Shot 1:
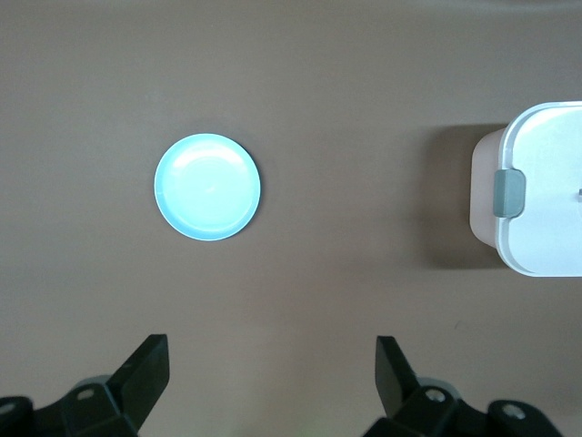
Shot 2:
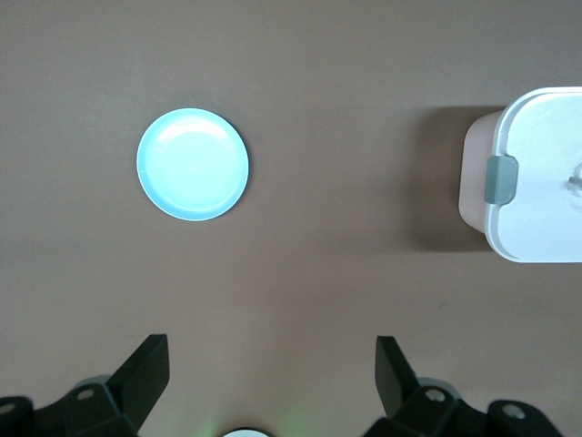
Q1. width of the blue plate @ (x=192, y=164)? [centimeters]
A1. 18.7 centimeters

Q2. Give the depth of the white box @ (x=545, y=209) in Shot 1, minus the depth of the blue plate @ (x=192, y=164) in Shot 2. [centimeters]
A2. -12.1 centimeters

